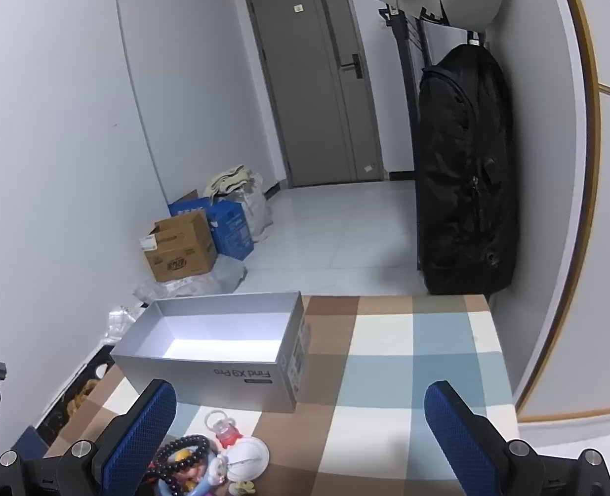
For this photo, is the point at 331,432 or the point at 548,333 closer to the camera?
A: the point at 548,333
B: the point at 331,432
=> B: the point at 331,432
Find the depth of the black backpack at 467,174.
A: 76.9 cm
B: 38.0 cm
=> B: 38.0 cm
Which of the two, the point at 208,357 or the point at 399,488, is further from the camera?
A: the point at 399,488
B: the point at 208,357
=> B: the point at 208,357
Please report the distance between the lens and the point at 106,356.
A: 91.9 cm
B: 818.4 cm
C: 190.5 cm
D: 394.9 cm
=> A: 91.9 cm
